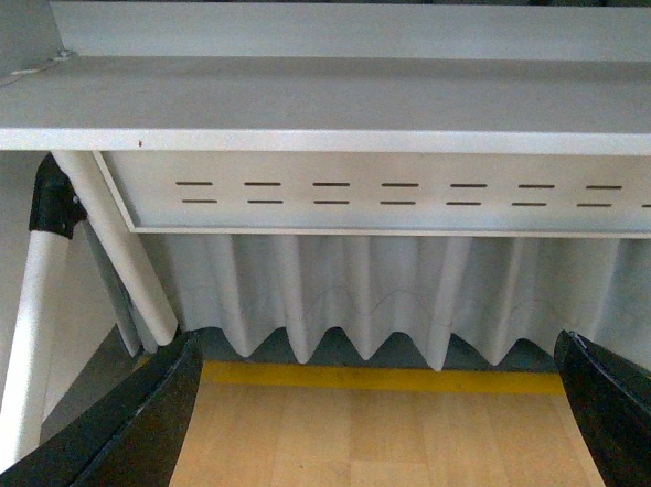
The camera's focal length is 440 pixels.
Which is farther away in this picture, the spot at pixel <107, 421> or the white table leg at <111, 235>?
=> The white table leg at <111, 235>.
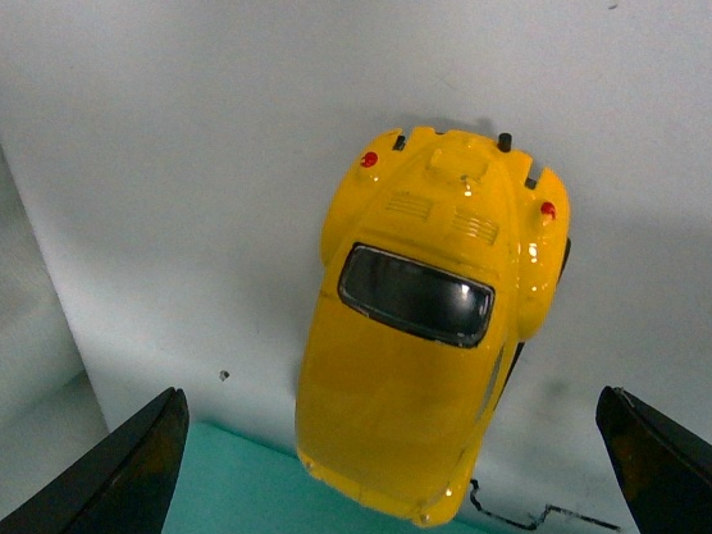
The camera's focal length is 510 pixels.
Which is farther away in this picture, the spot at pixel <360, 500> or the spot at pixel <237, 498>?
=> The spot at pixel <237, 498>.
